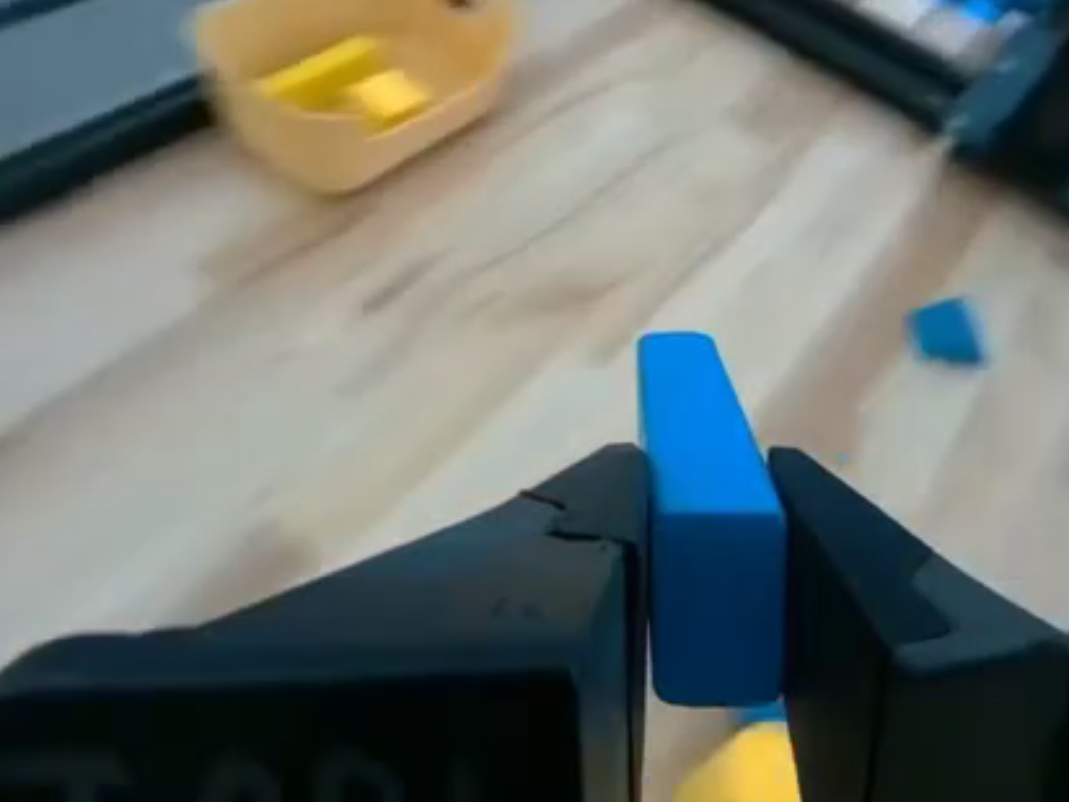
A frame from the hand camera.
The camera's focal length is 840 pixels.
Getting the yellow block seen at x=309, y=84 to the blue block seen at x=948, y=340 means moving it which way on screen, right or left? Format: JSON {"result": "right"}
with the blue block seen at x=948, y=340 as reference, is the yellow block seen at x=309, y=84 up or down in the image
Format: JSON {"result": "up"}
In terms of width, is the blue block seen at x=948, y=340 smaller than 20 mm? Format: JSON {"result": false}
